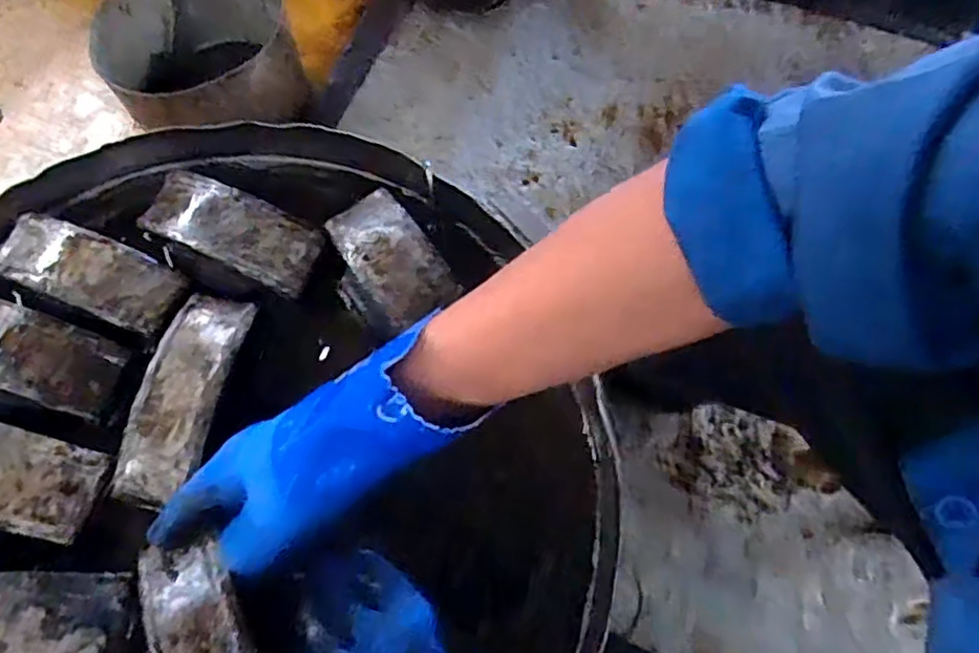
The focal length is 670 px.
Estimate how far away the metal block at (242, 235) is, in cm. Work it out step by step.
Edges: (154, 198), (310, 277)
Real span ≈ 14.4 cm
Span in the image = √((310 − 154)² + (277 − 198)²) = 175 px
Depth = focal length × real span / span in the image = 670 × 14.4 / 175 = 55.1 cm
